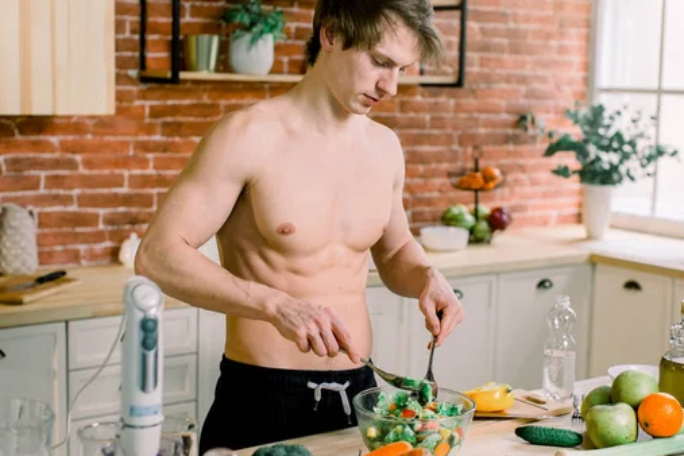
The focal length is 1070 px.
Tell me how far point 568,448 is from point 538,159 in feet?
10.2

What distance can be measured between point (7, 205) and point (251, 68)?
1.01 metres

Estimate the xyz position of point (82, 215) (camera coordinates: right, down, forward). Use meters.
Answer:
(-0.95, -0.05, 3.93)

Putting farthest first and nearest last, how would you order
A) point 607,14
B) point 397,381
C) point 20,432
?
point 607,14 > point 397,381 > point 20,432

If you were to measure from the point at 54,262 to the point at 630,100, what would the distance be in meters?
2.79

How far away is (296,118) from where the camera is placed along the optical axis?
2513 mm

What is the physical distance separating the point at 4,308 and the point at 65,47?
84cm

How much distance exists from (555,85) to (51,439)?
3987mm

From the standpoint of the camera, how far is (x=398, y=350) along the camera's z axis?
402 centimetres

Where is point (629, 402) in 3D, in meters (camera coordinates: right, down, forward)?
(0.59, 0.36, 2.20)

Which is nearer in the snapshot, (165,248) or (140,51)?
(165,248)

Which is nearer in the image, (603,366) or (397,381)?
(397,381)

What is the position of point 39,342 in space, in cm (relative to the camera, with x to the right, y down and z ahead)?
(-91, 34, 325)

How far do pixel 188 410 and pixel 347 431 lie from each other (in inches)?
57.2

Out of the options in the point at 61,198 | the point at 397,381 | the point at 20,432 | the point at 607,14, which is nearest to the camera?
the point at 20,432

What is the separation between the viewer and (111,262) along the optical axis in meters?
4.01

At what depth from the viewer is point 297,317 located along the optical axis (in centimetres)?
203

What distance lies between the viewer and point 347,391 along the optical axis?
250cm

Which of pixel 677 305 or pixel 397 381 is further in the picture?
pixel 677 305

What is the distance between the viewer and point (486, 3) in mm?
4888

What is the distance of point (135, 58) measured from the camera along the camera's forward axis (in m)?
3.96

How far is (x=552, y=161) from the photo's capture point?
5.22m

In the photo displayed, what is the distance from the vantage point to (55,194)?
3869mm
